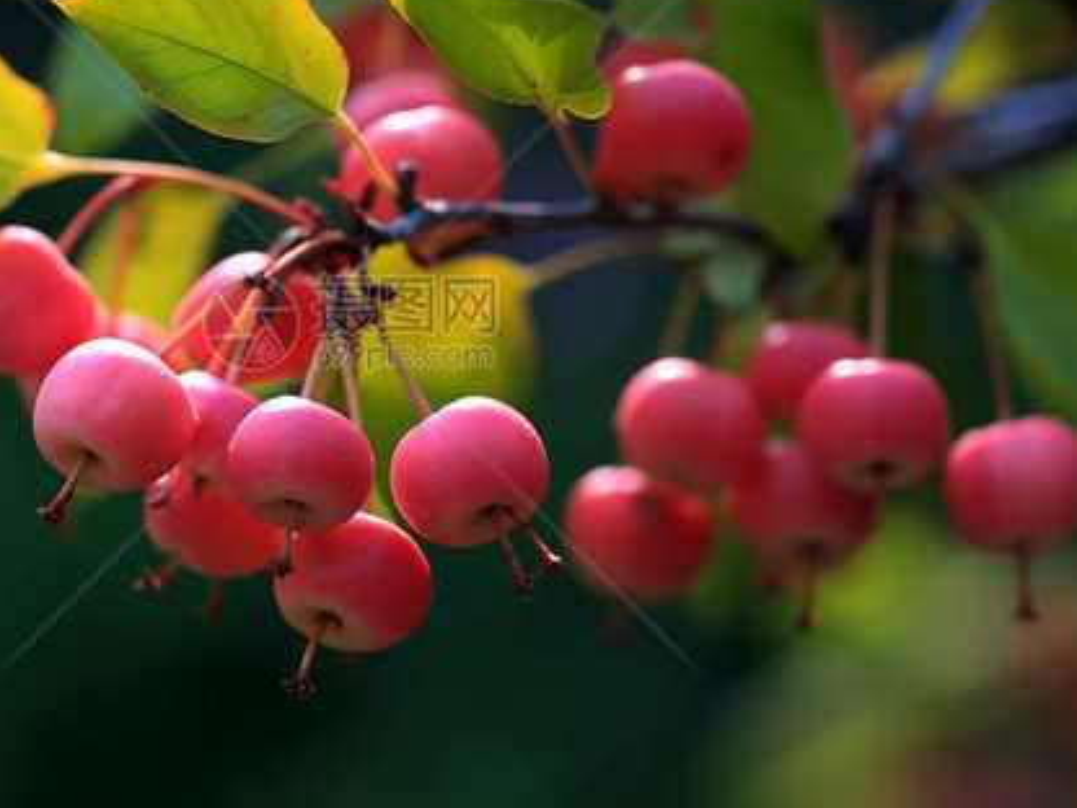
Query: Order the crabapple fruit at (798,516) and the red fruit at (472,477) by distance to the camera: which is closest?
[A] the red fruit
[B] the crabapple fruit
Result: [A]
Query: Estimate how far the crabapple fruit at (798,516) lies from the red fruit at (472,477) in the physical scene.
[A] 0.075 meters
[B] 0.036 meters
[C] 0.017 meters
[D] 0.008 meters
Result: [A]
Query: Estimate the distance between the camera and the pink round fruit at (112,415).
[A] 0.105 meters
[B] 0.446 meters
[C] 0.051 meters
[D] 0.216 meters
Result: [D]
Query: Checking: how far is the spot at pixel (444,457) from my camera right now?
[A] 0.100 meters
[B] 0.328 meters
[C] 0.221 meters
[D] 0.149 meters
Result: [C]
